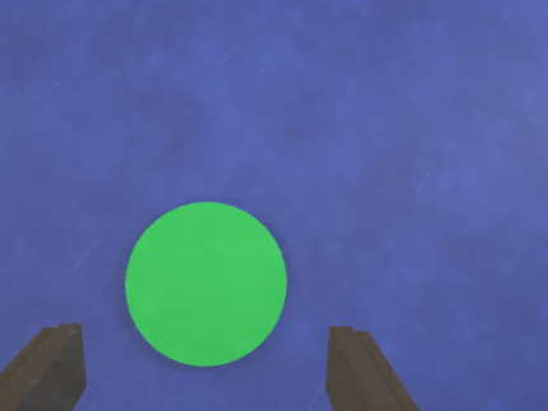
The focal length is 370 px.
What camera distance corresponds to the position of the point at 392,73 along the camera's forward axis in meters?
0.28

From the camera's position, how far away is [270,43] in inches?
10.24

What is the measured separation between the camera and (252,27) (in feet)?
0.85

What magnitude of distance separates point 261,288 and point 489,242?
0.17 meters

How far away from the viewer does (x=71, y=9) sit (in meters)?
0.23

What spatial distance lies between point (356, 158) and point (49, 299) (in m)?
0.21

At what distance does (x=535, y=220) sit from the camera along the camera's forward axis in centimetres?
28.4

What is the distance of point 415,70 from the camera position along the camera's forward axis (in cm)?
28.5

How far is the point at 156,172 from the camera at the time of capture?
0.733 ft

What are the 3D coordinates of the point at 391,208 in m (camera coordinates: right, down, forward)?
(0.078, 0.002, 0.258)

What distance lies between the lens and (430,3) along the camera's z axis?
30.0cm

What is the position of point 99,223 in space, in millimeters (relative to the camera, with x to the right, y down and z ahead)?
(-105, 10, 209)

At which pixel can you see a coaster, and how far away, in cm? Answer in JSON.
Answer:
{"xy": [205, 283], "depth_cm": 21.5}
